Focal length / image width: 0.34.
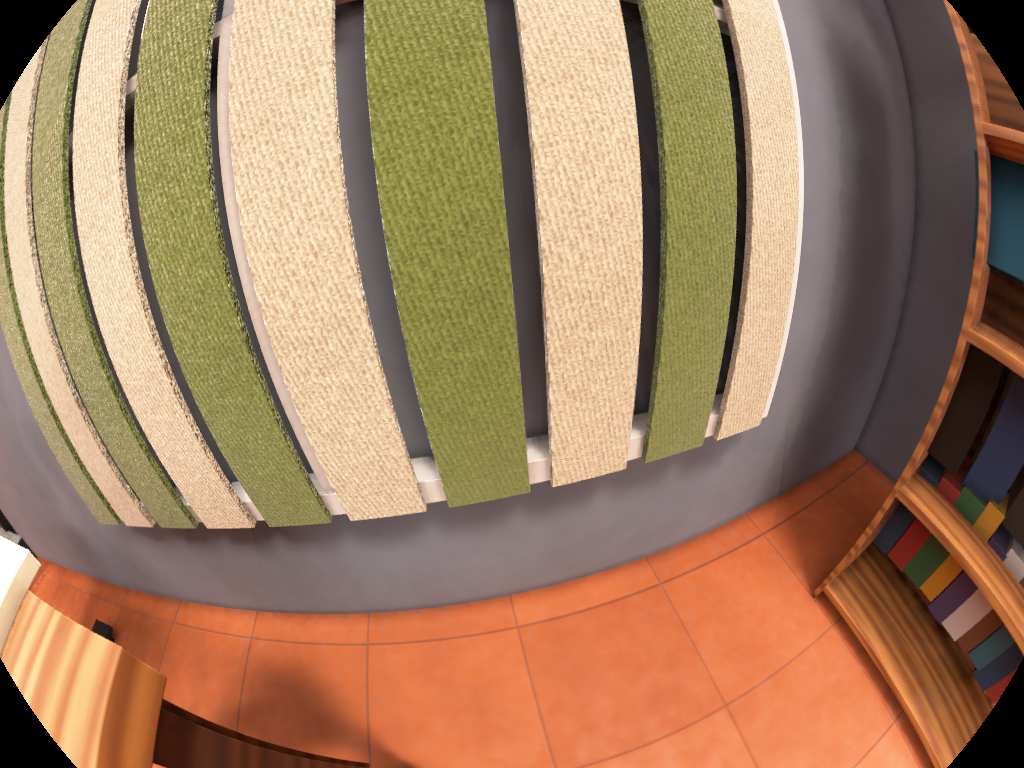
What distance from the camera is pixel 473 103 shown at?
276 millimetres

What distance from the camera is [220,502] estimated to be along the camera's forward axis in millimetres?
429

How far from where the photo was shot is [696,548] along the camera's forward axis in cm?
86.0

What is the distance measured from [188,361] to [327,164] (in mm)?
313

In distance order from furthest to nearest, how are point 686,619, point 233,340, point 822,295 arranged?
point 686,619 > point 822,295 > point 233,340

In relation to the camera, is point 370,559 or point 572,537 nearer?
point 370,559

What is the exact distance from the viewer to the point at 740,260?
502 mm

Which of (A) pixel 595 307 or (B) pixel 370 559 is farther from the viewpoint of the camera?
(B) pixel 370 559

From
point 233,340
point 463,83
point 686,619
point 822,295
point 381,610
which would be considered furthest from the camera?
point 381,610

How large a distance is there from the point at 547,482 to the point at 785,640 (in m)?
0.799

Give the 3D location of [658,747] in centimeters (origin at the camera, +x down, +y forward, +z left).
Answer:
(76.5, 39.9, -30.8)

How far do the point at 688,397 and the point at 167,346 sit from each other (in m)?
0.855

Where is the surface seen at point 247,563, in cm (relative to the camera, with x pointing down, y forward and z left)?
(44.4, 61.0, 65.4)

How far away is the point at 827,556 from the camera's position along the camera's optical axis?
682mm

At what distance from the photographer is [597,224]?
14.27 inches

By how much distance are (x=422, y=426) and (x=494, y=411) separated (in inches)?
5.66

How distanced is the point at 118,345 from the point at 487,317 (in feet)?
1.852

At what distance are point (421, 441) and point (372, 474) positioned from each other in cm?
10.5

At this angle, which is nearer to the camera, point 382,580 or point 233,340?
point 233,340

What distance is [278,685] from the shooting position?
0.522 m

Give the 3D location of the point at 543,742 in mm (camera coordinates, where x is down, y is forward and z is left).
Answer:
(757, 458, -67)

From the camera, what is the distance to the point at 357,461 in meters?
0.444

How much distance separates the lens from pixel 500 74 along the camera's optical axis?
31.8 cm
